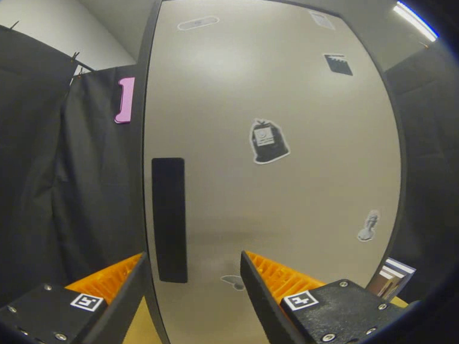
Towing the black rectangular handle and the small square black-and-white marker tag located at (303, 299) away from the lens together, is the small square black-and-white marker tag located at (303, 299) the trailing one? yes
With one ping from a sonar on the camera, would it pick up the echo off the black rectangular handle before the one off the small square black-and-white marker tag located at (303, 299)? no
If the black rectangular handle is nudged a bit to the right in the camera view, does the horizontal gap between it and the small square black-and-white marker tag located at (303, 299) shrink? yes
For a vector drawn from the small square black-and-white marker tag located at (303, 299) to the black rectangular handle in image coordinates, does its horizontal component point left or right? left
